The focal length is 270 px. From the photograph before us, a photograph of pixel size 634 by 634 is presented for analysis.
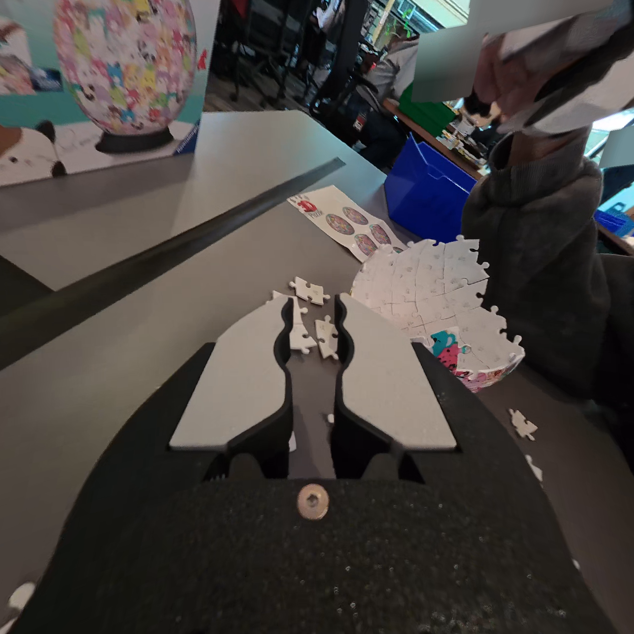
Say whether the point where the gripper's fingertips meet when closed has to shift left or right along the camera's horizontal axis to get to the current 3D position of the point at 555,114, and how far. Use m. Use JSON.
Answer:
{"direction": "right", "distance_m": 0.114}

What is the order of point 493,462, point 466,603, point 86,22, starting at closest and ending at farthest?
point 466,603 → point 493,462 → point 86,22

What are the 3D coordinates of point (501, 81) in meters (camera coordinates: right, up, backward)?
(0.132, 0.169, -0.191)

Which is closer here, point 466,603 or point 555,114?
point 466,603

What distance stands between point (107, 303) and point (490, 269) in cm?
37.4

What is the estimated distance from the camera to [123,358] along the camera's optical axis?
0.150 m

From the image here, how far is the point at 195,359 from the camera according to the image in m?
0.086

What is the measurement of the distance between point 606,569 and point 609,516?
0.232 ft

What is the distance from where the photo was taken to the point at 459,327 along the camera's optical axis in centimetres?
23.6

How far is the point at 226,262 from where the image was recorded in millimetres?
232

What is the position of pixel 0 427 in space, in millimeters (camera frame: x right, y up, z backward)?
(-134, -47, -113)

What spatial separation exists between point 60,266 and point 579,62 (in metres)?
0.332

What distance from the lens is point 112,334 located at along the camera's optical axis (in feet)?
0.509

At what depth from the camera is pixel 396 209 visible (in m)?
0.478

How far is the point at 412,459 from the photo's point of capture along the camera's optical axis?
0.060m

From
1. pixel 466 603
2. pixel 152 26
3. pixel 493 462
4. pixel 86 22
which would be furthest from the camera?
pixel 152 26

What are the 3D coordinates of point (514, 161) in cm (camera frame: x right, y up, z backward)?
(19.2, 15.2, -25.9)

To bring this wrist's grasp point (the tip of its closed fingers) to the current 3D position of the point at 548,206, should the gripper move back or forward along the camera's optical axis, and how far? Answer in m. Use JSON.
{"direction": "forward", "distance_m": 0.110}

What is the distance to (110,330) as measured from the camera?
156mm

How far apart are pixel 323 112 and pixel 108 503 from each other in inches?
94.56

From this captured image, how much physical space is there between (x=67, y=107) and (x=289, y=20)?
3.350 metres

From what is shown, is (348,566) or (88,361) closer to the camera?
(348,566)

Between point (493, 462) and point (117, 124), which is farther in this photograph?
point (117, 124)

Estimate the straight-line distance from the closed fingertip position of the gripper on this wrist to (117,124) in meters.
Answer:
0.229

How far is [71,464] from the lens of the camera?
0.116 meters

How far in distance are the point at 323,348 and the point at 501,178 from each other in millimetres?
245

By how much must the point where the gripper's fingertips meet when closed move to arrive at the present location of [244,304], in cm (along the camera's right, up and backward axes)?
(-5.7, 0.0, -7.0)
